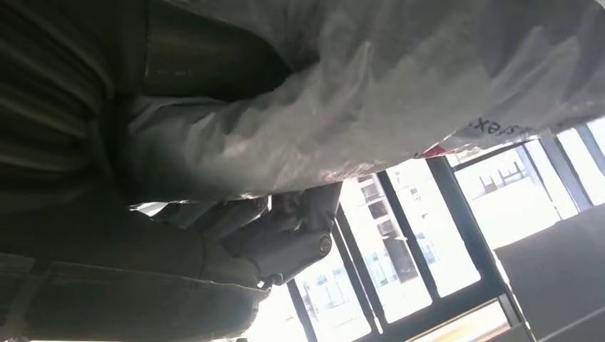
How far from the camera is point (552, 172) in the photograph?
265.1cm

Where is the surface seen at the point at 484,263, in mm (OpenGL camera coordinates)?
(1470, -712, -2457)

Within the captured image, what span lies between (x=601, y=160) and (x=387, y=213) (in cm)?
191.1

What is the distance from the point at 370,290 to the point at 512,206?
142.2cm

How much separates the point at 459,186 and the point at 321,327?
1607mm

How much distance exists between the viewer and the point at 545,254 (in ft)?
7.96

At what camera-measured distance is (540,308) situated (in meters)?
2.34

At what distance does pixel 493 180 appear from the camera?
2655 mm

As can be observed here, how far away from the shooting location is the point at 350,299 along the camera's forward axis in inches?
94.82

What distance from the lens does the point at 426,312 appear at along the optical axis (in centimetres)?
238.9

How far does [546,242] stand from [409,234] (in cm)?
107.8

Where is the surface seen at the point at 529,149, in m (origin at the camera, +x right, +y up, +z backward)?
(2.024, 0.231, -2.709)

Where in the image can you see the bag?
(399, 93)

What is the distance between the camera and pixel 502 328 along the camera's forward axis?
241.7 cm

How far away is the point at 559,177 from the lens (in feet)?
8.63
